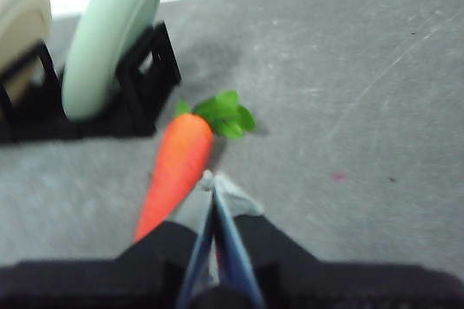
Prompt: Would the carrot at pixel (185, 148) need to move right or left in this photo to end up aligned with the gripper?
Response: right

Prompt: Does a 10 cm forward stroke of the gripper carry the fingertips past the plate at pixel (123, 5)?
Response: No

Prompt: Which way sideways should the plate at pixel (123, 5) move so that it sits halfway across the photo horizontally?
Response: right

